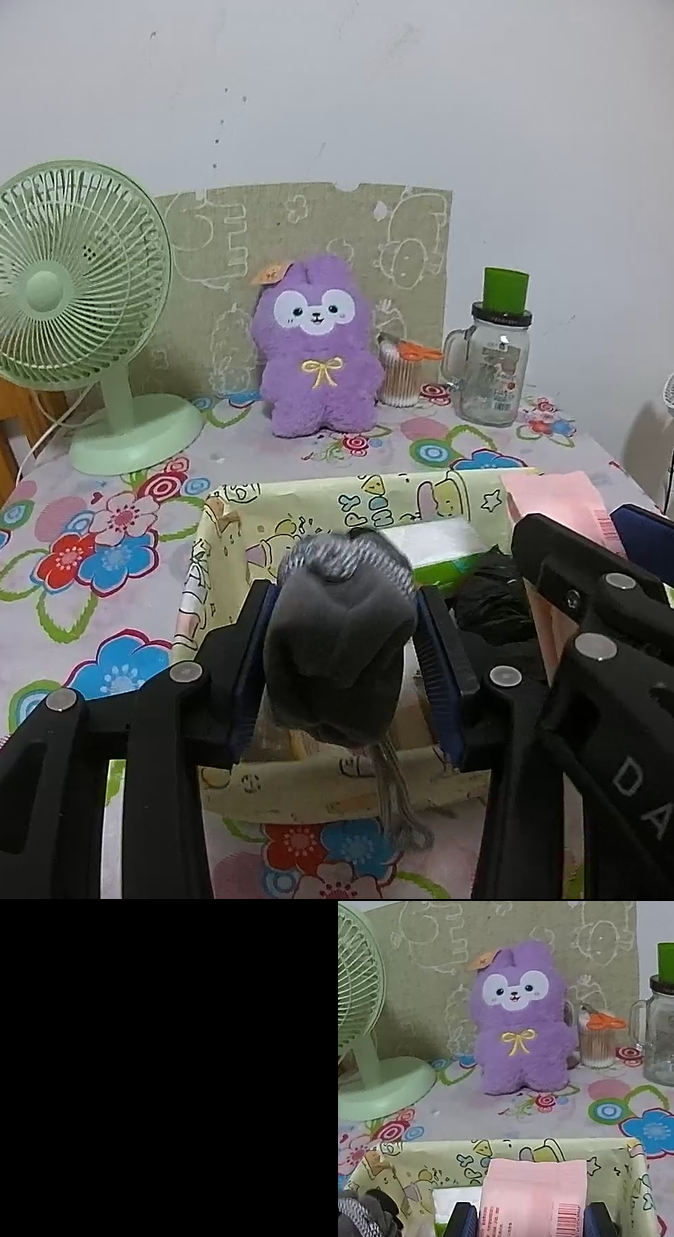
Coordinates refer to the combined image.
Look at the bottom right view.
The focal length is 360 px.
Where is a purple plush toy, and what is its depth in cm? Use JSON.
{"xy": [521, 1027], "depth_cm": 45.2}
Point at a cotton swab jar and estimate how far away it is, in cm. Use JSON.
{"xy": [597, 1045], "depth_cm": 50.0}
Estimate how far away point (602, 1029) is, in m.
0.45
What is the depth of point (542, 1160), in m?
0.24
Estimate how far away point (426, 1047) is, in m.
0.61
